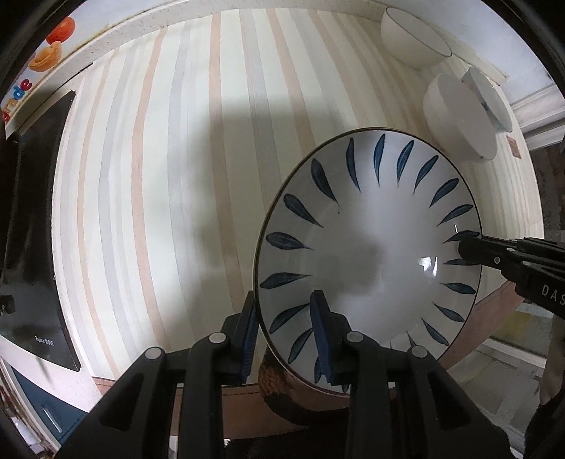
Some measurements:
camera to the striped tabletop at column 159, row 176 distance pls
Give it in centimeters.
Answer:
~16.2 cm
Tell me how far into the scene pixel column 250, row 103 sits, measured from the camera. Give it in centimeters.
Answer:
~17.2 cm
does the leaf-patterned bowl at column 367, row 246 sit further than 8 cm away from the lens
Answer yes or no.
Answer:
Yes
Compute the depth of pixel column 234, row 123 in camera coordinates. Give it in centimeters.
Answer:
~17.1 cm
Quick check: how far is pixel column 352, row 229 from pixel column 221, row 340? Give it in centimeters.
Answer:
~11.5 cm
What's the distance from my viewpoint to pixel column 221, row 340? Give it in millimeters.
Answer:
~73 mm
